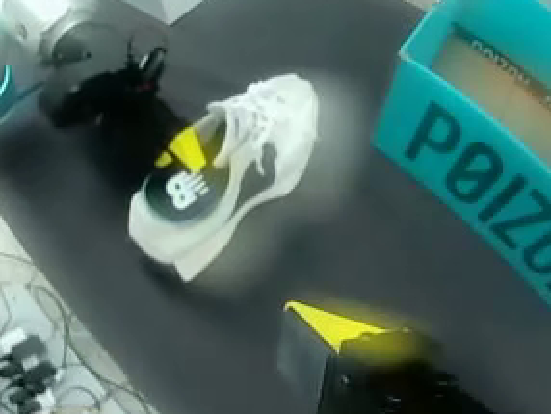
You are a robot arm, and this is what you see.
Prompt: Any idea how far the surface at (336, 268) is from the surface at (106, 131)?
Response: 34.8 cm

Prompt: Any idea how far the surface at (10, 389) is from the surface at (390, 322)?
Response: 102.7 cm

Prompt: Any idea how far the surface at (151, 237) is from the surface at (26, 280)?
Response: 107.1 cm

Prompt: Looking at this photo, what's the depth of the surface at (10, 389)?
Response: 88.3 cm

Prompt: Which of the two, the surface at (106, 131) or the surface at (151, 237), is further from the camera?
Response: The surface at (106, 131)

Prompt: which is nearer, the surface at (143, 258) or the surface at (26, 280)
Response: The surface at (143, 258)

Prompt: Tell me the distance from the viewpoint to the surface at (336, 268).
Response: 45.2 cm

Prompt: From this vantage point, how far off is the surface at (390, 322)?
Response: 43.0 cm

